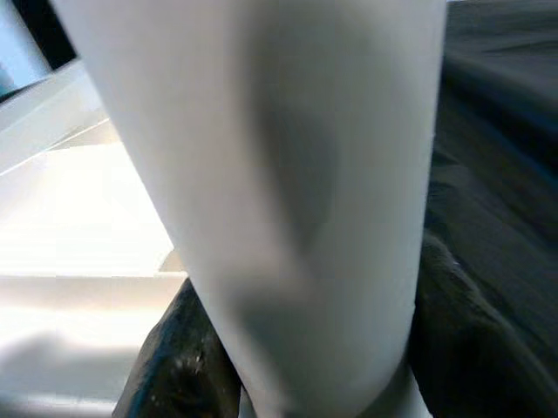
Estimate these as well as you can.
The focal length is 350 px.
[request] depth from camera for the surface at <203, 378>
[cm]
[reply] around 6.0 centimetres
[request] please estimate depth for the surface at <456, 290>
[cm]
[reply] around 6.2 centimetres
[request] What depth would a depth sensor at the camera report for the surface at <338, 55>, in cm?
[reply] around 4.0 centimetres
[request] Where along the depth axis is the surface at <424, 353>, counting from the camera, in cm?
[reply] around 6.3 centimetres
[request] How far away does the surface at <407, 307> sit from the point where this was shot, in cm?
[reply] around 6.1 centimetres
